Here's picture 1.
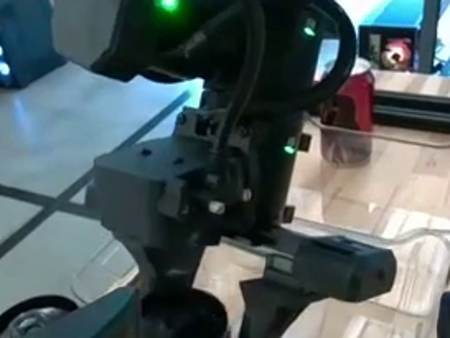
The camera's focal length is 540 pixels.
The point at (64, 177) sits 2.47 m from the camera.
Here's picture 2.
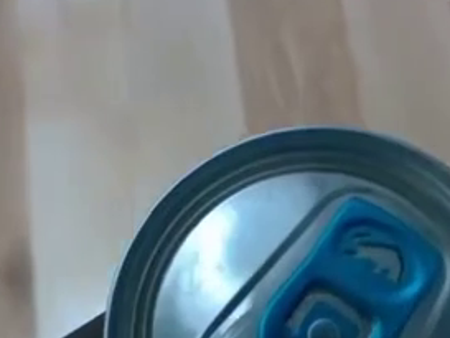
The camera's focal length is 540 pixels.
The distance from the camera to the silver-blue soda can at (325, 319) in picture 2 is 0.07 m.
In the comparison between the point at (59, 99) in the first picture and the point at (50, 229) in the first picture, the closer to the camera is the point at (50, 229) in the first picture.
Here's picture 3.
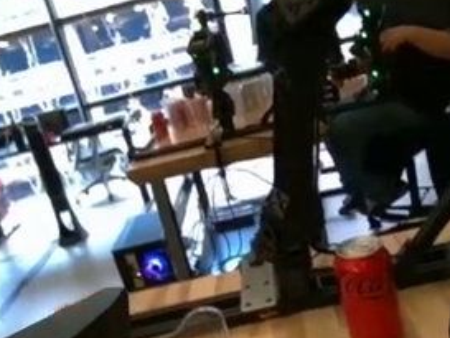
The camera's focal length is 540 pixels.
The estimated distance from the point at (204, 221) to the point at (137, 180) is 0.97 m.
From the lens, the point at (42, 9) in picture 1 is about 3.52 m away.
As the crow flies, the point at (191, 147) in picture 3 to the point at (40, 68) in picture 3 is 2.75 m.
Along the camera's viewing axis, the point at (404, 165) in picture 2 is 0.07 m out.
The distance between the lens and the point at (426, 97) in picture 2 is 0.21 m.
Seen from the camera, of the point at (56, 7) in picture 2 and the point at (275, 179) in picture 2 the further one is the point at (56, 7) in picture 2.
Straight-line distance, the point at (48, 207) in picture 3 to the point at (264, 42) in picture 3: 4.22 m.
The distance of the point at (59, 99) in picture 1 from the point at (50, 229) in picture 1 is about 1.33 m.
